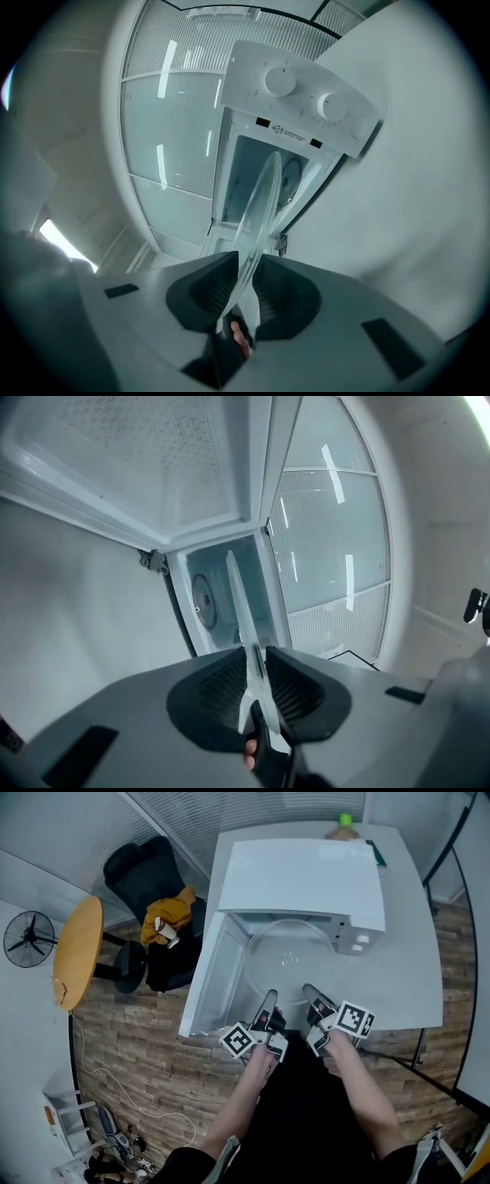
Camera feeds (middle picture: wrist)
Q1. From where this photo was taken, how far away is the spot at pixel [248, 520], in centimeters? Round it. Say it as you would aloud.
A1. Twenty-two centimetres

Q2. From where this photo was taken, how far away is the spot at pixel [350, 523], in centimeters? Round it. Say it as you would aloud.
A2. Ninety centimetres

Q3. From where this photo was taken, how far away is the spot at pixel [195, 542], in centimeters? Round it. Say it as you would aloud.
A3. Twenty-five centimetres

